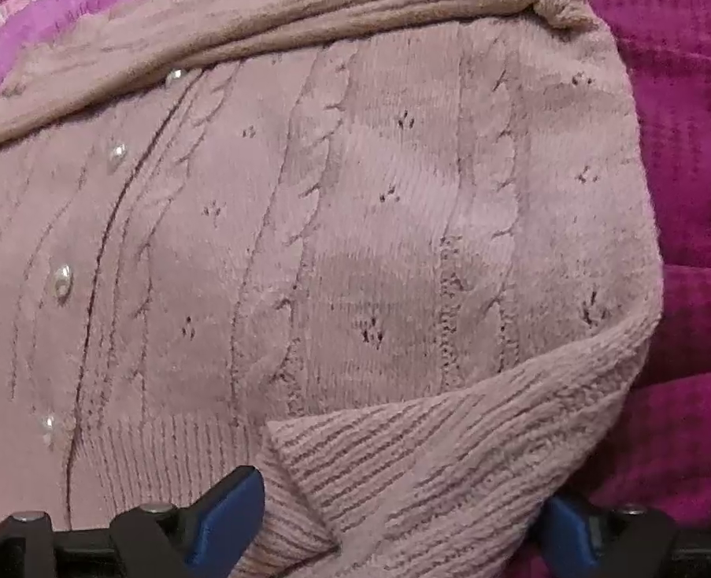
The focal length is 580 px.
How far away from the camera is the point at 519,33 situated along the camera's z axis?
0.248 metres

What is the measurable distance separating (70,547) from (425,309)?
0.424 feet

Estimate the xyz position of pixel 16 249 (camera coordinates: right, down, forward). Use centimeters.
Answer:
(-19.2, -2.6, 29.5)

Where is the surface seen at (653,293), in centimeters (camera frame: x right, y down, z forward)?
(7.4, 0.0, 13.4)

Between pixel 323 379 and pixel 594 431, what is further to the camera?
pixel 323 379

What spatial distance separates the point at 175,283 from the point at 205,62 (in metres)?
0.160

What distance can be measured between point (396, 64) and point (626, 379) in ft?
0.625

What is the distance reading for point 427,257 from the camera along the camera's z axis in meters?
0.190

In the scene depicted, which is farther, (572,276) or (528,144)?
(528,144)

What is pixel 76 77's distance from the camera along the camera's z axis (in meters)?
0.387

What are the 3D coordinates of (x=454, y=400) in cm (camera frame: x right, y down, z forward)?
(2.6, 2.9, 15.0)

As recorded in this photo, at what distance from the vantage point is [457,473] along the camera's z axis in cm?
13.3

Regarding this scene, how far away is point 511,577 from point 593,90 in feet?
0.572

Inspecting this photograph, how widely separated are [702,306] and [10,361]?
0.291m

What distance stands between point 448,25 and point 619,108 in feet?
0.341

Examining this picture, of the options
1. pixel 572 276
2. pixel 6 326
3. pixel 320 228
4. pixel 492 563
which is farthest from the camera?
pixel 6 326

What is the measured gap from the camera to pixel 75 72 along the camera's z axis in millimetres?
403

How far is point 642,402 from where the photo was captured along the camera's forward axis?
133mm

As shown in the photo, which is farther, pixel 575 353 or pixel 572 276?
pixel 572 276

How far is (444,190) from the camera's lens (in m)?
0.211

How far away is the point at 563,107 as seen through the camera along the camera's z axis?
0.689ft

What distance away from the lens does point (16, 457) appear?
9.06 inches

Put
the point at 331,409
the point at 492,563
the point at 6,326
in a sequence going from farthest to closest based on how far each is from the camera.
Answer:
1. the point at 6,326
2. the point at 331,409
3. the point at 492,563
